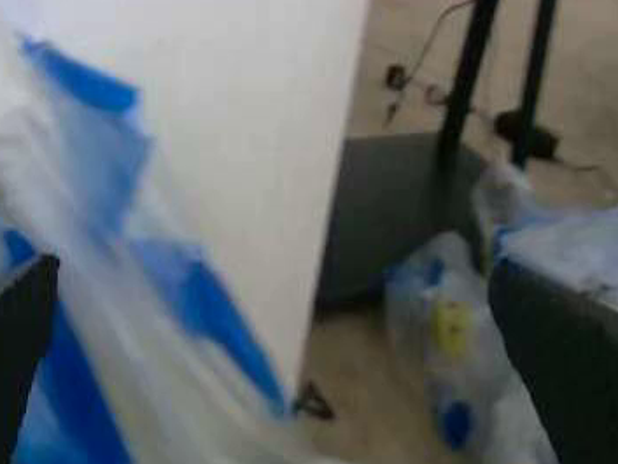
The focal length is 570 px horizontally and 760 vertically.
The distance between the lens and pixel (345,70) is 62.4 centimeters.
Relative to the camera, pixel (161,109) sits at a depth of 42.8 centimeters.
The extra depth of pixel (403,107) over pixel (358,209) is 67.8 centimeters.
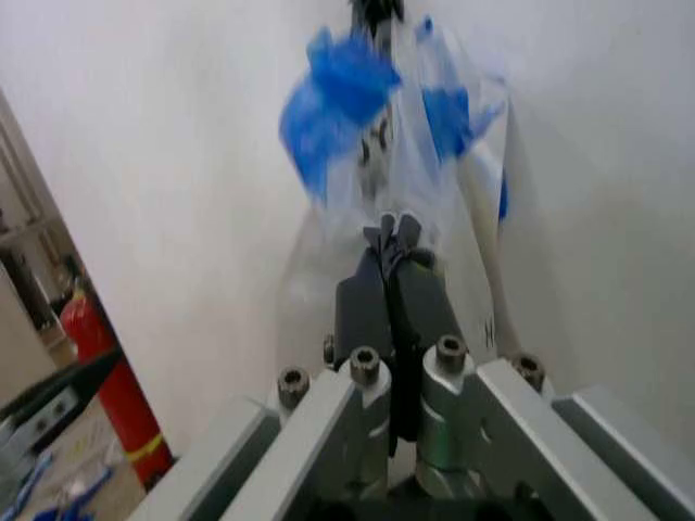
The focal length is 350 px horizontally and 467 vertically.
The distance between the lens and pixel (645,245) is 39.1 centimeters.
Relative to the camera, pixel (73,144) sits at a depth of 69.5 centimeters.
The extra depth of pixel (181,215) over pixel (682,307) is 24.5 centimeters.
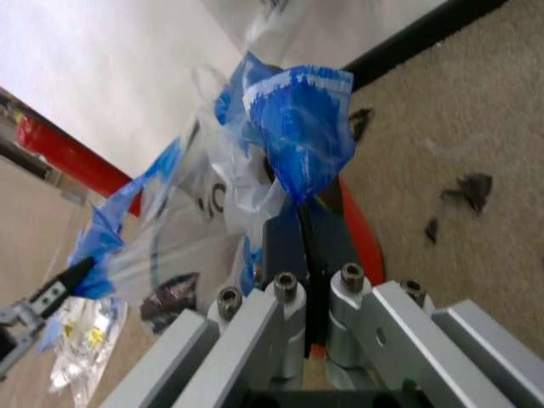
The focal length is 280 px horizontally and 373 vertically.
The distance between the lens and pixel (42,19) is 55.7 centimeters.
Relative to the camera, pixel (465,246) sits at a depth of 35.9 centimeters.
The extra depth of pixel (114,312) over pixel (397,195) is 46.0 centimeters.
